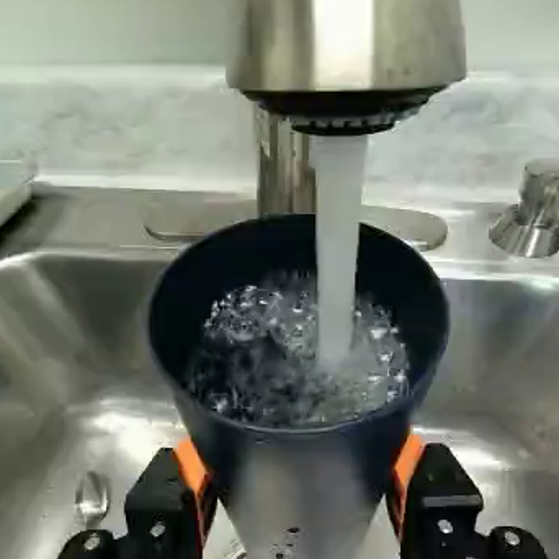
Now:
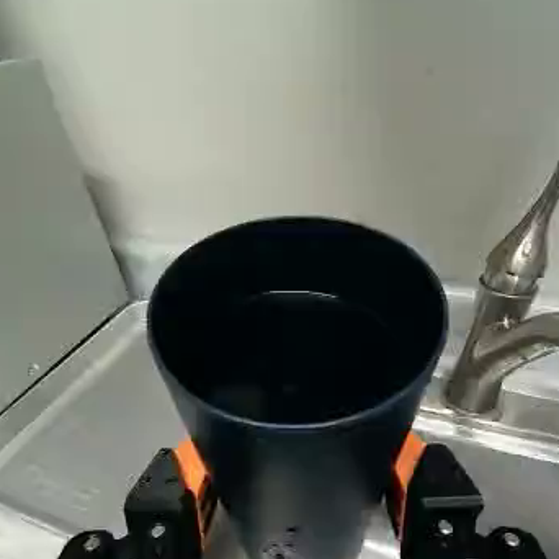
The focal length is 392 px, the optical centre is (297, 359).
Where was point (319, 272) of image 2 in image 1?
moved
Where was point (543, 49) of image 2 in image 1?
out of view
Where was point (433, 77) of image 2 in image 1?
out of view
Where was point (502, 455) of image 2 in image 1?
hidden
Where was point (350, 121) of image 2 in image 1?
out of view
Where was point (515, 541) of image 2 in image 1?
on the gripper
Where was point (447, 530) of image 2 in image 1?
on the gripper
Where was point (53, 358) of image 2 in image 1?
out of view
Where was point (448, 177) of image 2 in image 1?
out of view
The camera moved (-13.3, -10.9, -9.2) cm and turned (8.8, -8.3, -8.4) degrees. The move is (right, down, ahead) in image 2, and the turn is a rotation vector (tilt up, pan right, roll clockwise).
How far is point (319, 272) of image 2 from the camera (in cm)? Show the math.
In image 1: it moved, so can't triangulate
Estimated depth ~ 13.0 cm
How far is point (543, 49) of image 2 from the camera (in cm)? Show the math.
In image 1: out of view, so can't triangulate
Estimated depth ~ 31.8 cm
